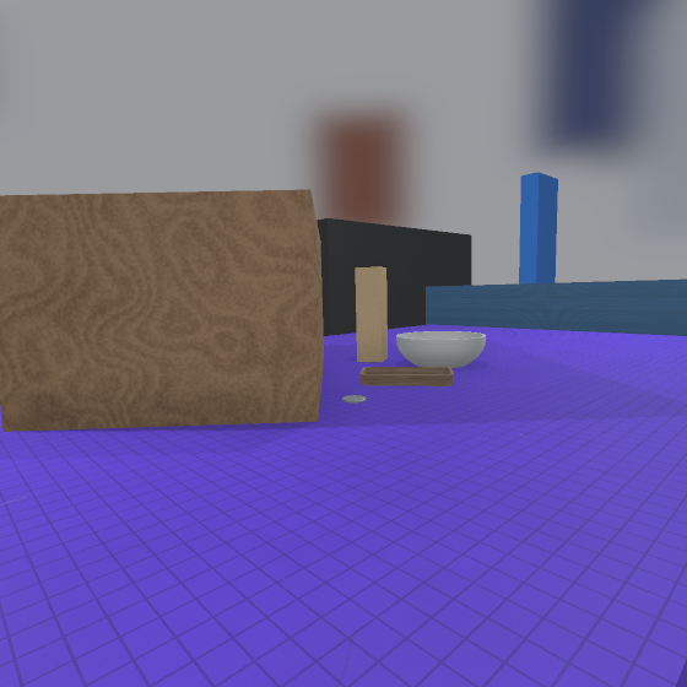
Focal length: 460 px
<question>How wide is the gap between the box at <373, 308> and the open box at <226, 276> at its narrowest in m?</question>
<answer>0.045</answer>
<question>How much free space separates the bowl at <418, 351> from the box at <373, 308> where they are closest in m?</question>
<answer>0.020</answer>
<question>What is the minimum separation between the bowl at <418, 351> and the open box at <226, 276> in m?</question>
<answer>0.094</answer>
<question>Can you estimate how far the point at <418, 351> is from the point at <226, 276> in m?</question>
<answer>0.280</answer>
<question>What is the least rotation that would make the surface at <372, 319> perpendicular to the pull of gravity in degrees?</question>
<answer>90</answer>
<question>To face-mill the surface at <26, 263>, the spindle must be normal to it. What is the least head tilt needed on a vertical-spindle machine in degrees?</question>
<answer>90</answer>
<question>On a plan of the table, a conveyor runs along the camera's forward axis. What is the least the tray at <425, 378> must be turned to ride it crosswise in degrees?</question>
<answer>9</answer>
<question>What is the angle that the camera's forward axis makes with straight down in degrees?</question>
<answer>83</answer>
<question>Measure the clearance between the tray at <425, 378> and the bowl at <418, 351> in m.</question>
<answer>0.032</answer>
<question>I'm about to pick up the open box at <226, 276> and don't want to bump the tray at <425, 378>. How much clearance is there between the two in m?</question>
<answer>0.040</answer>
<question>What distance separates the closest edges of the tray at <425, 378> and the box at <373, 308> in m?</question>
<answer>0.094</answer>
